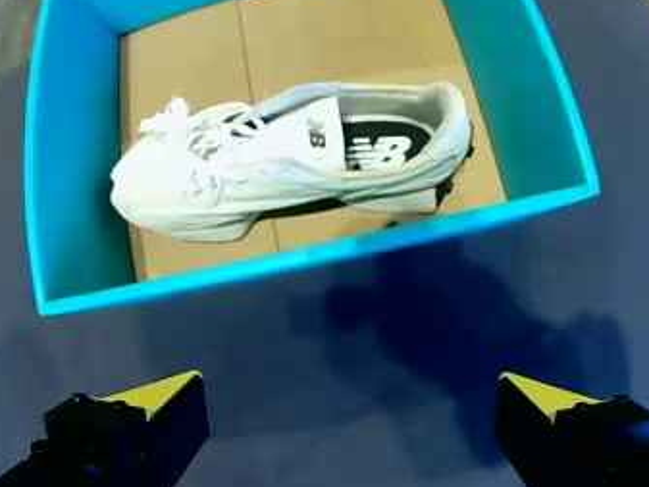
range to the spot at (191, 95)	14.4 in
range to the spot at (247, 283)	14.0 in
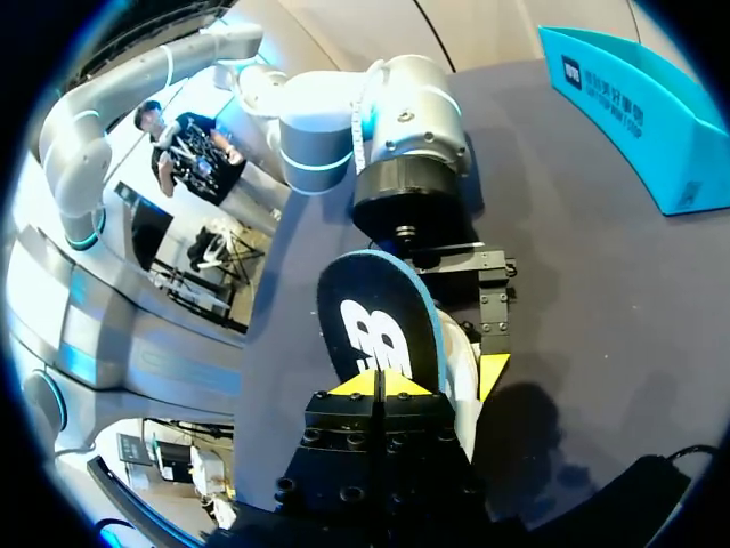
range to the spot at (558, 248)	7.3 in
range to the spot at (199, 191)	42.6 in
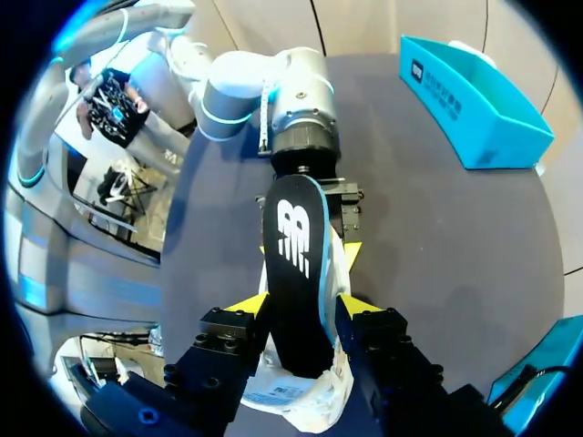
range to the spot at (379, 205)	10.7 in
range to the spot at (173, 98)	55.5 in
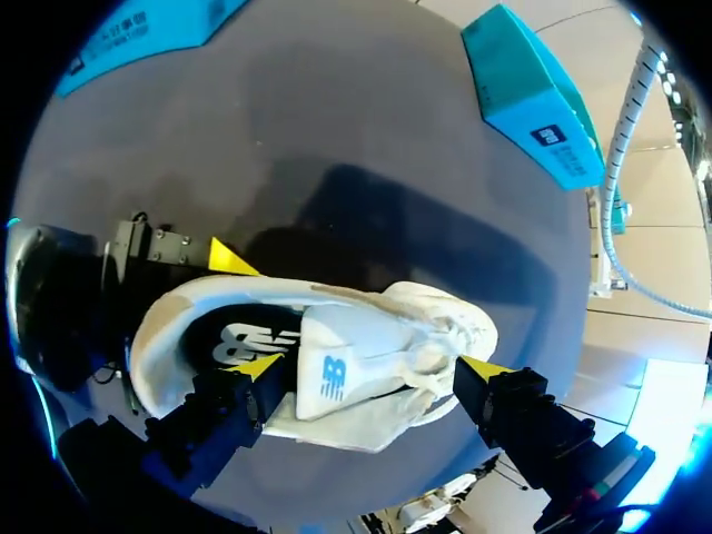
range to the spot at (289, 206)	7.1 in
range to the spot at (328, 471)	7.9 in
